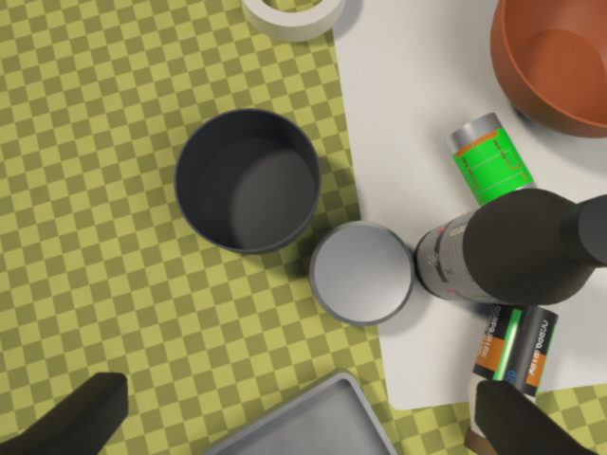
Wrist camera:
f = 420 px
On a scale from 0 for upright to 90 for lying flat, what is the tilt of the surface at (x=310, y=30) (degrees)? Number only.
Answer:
0
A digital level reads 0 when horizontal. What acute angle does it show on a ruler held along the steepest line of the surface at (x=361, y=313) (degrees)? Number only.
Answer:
0
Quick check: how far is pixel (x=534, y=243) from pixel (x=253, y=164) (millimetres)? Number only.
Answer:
249
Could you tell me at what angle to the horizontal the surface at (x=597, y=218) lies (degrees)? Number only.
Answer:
0
